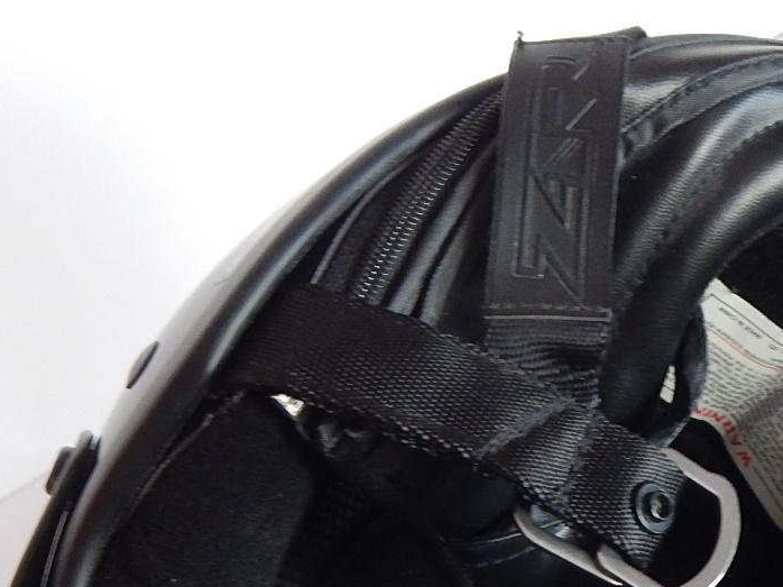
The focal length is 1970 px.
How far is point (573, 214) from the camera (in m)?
0.396
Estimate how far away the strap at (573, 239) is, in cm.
40.2
